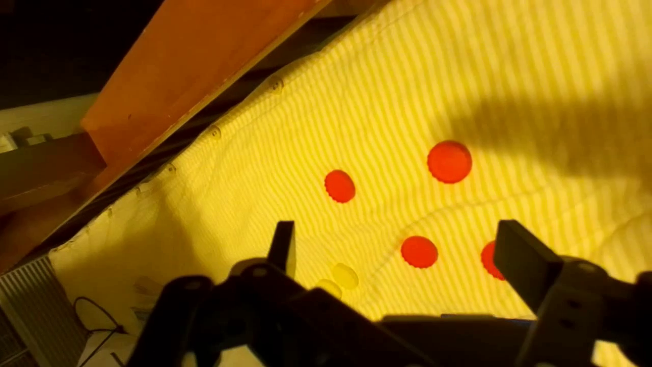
For the disc @ (419, 252), is its width over 0.68 inches?
Yep.
